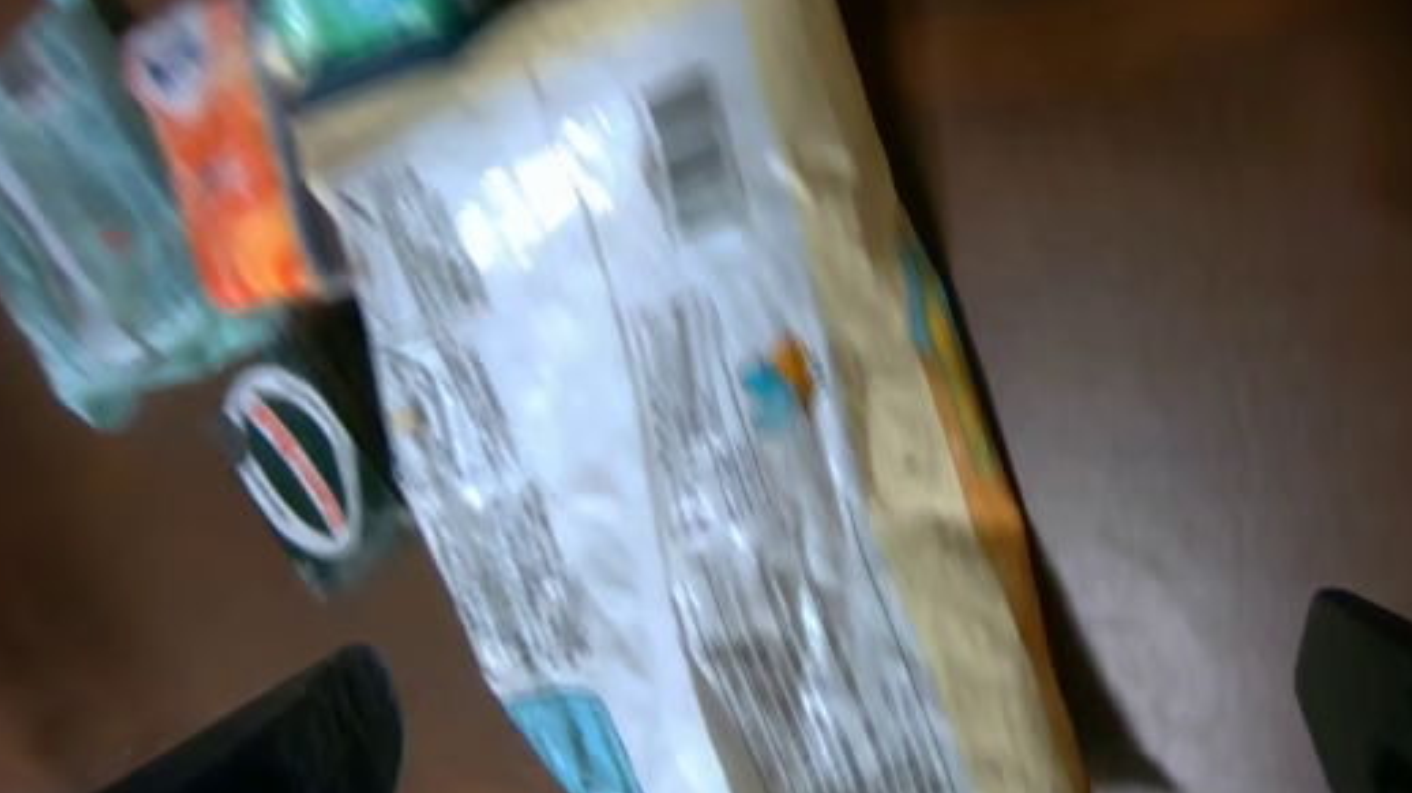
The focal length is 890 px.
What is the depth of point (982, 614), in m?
0.165
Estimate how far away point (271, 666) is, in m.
0.329
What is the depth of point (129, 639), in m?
0.375
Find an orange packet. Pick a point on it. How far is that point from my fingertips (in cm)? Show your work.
Where the fingertips would meet: at (818, 694), depth ≈ 9.5 cm
Orange packet: at (189, 47), depth ≈ 21.1 cm
Ahead = object depth − fingertip depth = 21.1 − 9.5 = 11.6 cm
Right of the fingertips ≈ -15.1 cm
Down from the fingertips ≈ -11.2 cm
Total distance = √(ahead² + right² + down²) = √(11.6² + (-15.1)² + (-11.2)²) = 22.1 cm
